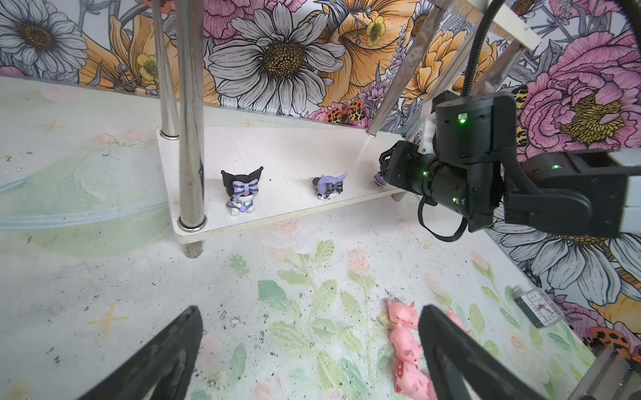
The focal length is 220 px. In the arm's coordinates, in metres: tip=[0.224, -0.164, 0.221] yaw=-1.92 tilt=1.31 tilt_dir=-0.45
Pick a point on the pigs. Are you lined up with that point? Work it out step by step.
Pigs: at (402, 332)
Where the gripper would land if it went straight down: (238, 399)
Error right in the picture ≈ 0.206 m
Error up in the picture ≈ 0.069 m
Picture right, in the arm's axes = (cos(yaw), sin(yaw)) = (cos(-1.92), sin(-1.92)) = (-0.342, -0.940)
Picture up, in the arm's axes = (-sin(yaw), cos(yaw)) = (0.940, -0.342)
Move = error right × picture right + error up × picture up = 0.206 × (-0.342, -0.940) + 0.069 × (0.940, -0.342) = (-0.006, -0.217) m
Goal = tip + move = (0.224, -0.164) + (-0.006, -0.217) = (0.218, -0.381) m
Length of the move = √((-0.006)² + (-0.217)²) = 0.217 m
Lined up (within 0.02 m)? 0.217 ≥ 0.02, so no
